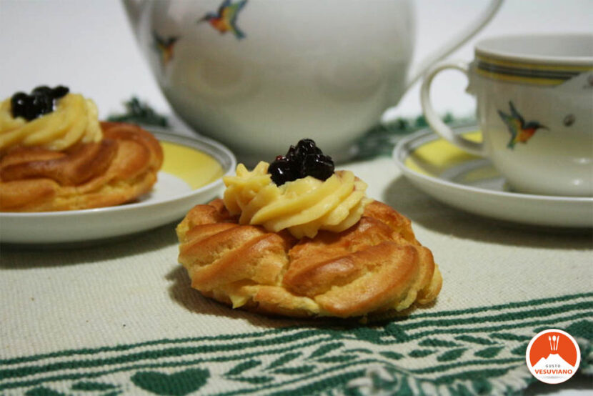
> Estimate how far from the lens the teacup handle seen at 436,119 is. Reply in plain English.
The teacup handle seen at 436,119 sits about 0.509 metres away.
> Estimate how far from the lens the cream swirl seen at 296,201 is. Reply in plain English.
The cream swirl seen at 296,201 sits about 0.370 metres away.
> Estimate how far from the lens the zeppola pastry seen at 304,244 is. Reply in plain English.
The zeppola pastry seen at 304,244 sits about 0.371 metres away.
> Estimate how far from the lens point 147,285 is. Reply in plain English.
Point 147,285 sits about 0.393 metres away.
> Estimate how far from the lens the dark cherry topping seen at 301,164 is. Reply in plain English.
The dark cherry topping seen at 301,164 sits about 0.382 metres away.
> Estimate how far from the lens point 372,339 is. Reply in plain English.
Point 372,339 sits about 0.349 metres away.
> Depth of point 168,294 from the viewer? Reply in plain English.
Point 168,294 sits about 0.385 metres away.
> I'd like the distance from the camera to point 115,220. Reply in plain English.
Maybe 0.408 metres.
